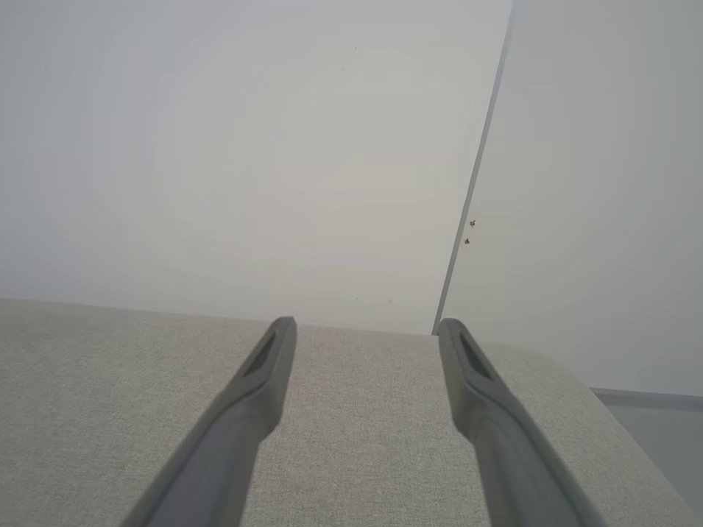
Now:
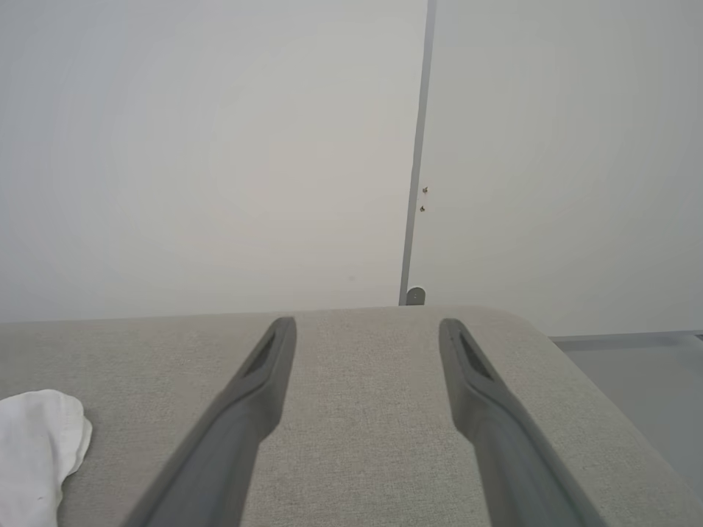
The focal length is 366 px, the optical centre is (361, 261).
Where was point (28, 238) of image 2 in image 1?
[84, 223]
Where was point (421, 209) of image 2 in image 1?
[466, 241]
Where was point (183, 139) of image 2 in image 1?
[247, 147]
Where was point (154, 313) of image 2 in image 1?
[190, 311]
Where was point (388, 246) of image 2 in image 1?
[428, 274]
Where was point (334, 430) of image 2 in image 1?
[375, 457]
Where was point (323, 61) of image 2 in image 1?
[392, 88]
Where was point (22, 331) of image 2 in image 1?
[70, 313]
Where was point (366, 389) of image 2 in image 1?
[407, 419]
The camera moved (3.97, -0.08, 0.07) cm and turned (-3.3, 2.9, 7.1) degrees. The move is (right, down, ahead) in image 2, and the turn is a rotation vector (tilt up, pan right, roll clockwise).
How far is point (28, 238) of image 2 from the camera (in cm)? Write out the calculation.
In image 1: (84, 223)
Lens distortion: too large to triangulate
Estimated depth ≈ 58.1 cm
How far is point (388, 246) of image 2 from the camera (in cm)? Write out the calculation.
In image 1: (428, 274)
Lens distortion: small
Without the rotation = (428, 274) rotated by (3.3, -2.9, -7.1) degrees = (409, 246)
Disparity in x = 409 - 388 = 21 px
Pixels from centre = 409 - 361 = 48 px
Depth = (focal length · move right - pixels from centre · move ahead) / disparity = (366 · 3.97 - 48 · 0.07) / 21 = (1453.02 - 3.36) / 21 = 1449.66 / 21 = 69.0 cm
